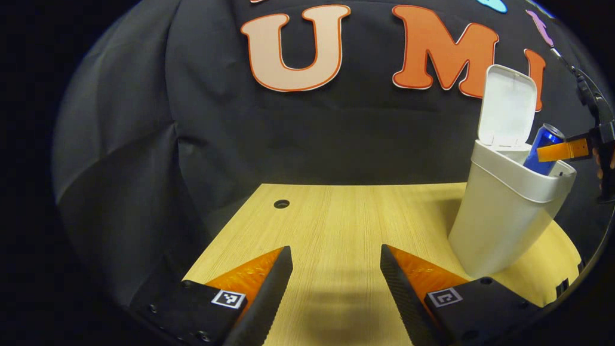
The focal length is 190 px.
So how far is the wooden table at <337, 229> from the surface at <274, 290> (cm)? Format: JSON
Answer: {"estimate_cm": 37}
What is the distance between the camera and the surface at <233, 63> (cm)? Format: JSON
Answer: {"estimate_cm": 43}
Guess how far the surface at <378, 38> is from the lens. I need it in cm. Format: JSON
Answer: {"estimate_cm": 34}
